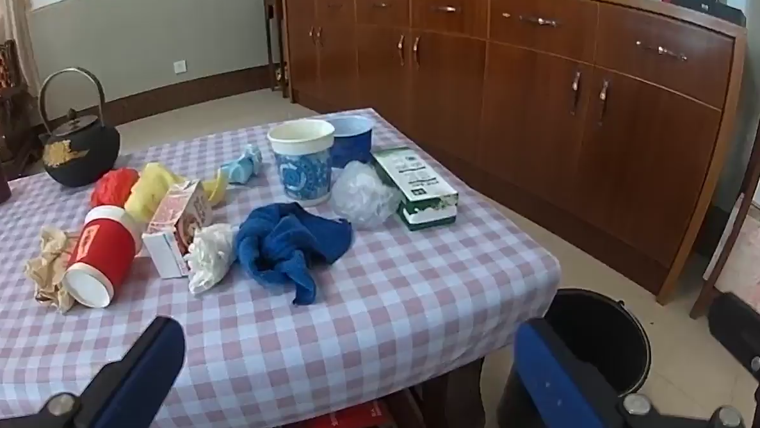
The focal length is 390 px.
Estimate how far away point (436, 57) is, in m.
1.331
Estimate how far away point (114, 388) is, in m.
0.071
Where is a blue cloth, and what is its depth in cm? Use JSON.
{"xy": [292, 250], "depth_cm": 32.6}
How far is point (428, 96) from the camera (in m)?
1.441
